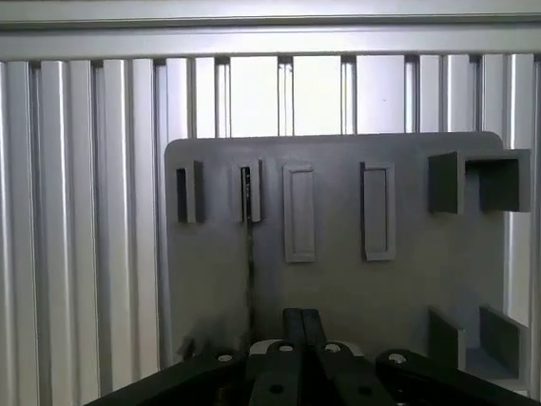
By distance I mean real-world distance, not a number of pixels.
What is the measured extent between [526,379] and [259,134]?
0.20m

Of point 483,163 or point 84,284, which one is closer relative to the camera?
point 483,163

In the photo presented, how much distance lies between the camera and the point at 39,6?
0.23 meters

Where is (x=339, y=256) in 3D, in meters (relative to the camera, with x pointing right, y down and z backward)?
(0.042, 0.033, -0.228)

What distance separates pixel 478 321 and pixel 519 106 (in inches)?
5.42

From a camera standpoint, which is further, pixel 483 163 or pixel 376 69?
pixel 376 69

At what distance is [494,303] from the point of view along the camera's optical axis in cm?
22.9

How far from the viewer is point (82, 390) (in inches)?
9.53

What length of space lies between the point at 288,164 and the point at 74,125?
139 millimetres

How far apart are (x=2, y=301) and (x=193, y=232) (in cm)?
13.6

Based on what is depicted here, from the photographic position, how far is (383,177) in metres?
0.22

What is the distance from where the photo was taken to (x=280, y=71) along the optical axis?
0.782ft

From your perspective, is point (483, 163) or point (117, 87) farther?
point (117, 87)

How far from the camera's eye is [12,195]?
240 mm

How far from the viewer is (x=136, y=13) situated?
0.23 meters

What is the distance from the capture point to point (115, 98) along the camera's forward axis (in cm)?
23.7

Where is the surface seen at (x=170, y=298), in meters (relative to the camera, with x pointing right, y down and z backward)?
(-0.062, 0.059, -0.231)
